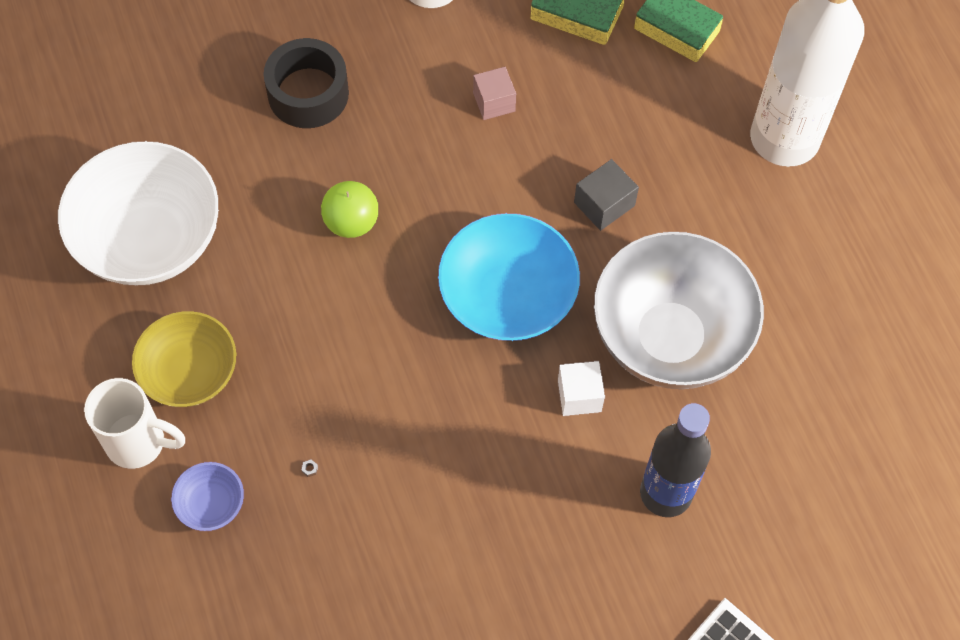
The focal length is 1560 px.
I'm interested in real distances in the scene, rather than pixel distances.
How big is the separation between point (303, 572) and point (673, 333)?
511 mm

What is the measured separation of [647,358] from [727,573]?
0.27 metres

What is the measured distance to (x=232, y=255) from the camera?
188.1cm

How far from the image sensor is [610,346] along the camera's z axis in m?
1.75

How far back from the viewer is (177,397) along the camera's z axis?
5.888 feet

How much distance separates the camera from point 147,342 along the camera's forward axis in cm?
180.8

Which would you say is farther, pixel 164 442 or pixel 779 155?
pixel 779 155

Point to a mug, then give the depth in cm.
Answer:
(122, 413), 177.9 cm

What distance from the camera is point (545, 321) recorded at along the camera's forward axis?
1830 millimetres

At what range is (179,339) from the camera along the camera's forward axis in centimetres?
182.7

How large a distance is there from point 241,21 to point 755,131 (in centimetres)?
67.3

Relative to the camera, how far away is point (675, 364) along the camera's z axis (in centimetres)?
182.3

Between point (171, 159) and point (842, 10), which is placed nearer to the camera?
point (842, 10)

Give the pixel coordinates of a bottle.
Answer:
(677, 463)

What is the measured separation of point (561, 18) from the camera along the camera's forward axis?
2.00 metres

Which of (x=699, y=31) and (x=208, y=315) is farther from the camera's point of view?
(x=699, y=31)

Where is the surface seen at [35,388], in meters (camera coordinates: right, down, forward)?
(-0.513, 0.079, 1.806)

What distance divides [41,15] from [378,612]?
90.6cm

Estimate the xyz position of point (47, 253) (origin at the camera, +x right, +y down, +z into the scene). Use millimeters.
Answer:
(-520, -80, 1880)
